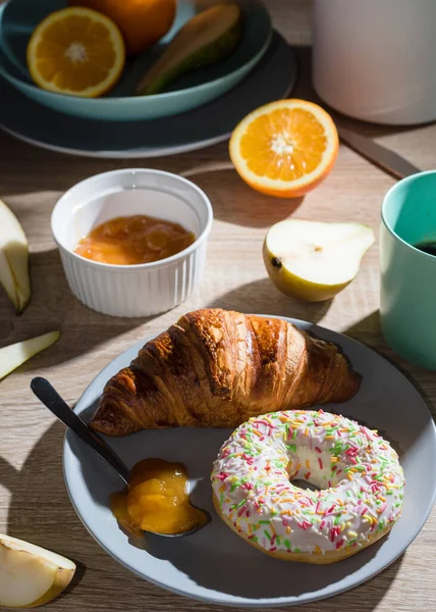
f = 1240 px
<question>Check whether the distance from the camera to the white ramekin seen at (143, 276) is below 110 centimeters. Reply YES or NO.</question>
<answer>YES</answer>
<question>What is the distance between the camera and the glazed donut seen at (313, 461)?</question>
<answer>61.0 centimeters</answer>
<question>Estimate the real-world distance between the black spoon seen at (92, 438) and the pear slice seen at (315, 257).</question>
<answer>18.0 centimeters</answer>
<question>what is distance of the black spoon seen at (92, 438) to the camera</question>
<answer>62.4 centimeters</answer>
<question>Taking depth into account, what's the distance between the white ramekin seen at (143, 276) and the glazed donut seen at (313, 461)?</question>
<answer>15.6 centimeters</answer>
<question>Need the closer of the halved orange seen at (285, 148) and the spot at (130, 455) to the camera.</question>
<answer>the spot at (130, 455)</answer>
<question>What's the camera's distance to the spot at (362, 324)?</question>
<answer>72.2 centimeters</answer>
<question>Is the pear slice seen at (315, 257) nearer to the point the photo was taken from than the spot at (272, 465)? Reply YES or NO.</question>
<answer>NO</answer>
